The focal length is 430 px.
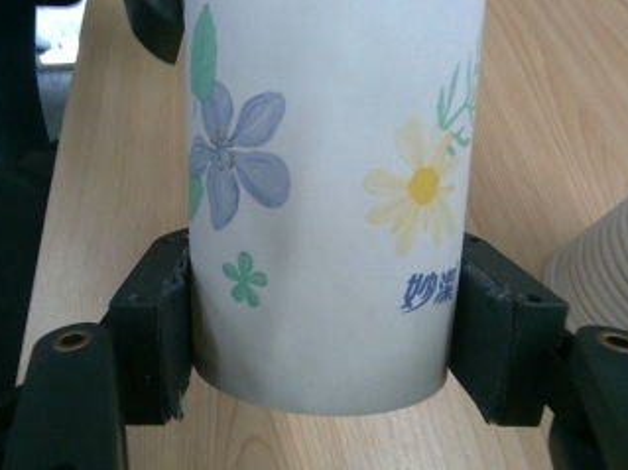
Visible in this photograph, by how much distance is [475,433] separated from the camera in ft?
0.614

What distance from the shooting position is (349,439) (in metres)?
0.179

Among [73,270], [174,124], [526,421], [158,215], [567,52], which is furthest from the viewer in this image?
[567,52]

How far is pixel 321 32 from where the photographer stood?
6.4 centimetres

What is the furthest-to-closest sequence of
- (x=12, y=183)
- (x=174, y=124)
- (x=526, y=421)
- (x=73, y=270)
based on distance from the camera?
(x=12, y=183) → (x=174, y=124) → (x=73, y=270) → (x=526, y=421)

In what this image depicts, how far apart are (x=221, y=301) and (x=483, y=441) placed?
15.8 centimetres

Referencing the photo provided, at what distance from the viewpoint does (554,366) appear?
0.251ft

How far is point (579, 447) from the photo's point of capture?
7.0 centimetres

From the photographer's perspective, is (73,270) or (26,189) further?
(26,189)

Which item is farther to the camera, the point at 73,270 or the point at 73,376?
the point at 73,270

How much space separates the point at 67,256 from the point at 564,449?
212 millimetres

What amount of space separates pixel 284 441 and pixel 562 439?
0.415 ft

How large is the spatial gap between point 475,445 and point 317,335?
0.147 metres

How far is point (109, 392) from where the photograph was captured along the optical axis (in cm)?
5.7

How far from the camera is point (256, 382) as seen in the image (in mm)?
78

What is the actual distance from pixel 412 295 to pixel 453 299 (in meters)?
0.014

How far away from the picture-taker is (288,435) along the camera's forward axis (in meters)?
0.177

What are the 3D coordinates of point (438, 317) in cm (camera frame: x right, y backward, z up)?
(2.3, -8.3, -1.6)

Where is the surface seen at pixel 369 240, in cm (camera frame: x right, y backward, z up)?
(0.9, -7.2, -0.1)

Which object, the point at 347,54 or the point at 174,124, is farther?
the point at 174,124

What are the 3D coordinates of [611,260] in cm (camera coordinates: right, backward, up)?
(12.2, -18.6, -1.0)

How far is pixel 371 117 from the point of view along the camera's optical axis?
68 millimetres
